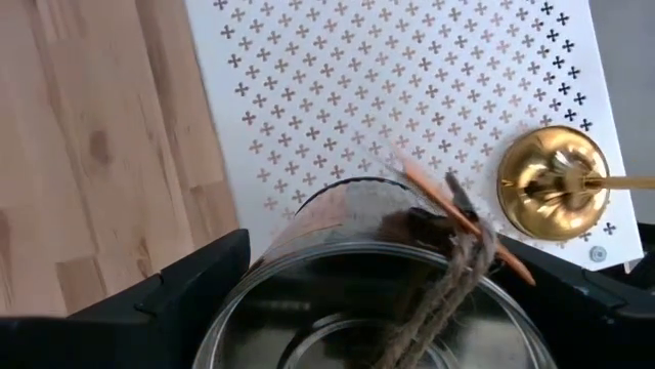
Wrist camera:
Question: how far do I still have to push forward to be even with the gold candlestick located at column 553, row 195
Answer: approx. 7.3 centimetres

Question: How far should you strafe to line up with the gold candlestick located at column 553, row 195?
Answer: right: 11.1 centimetres

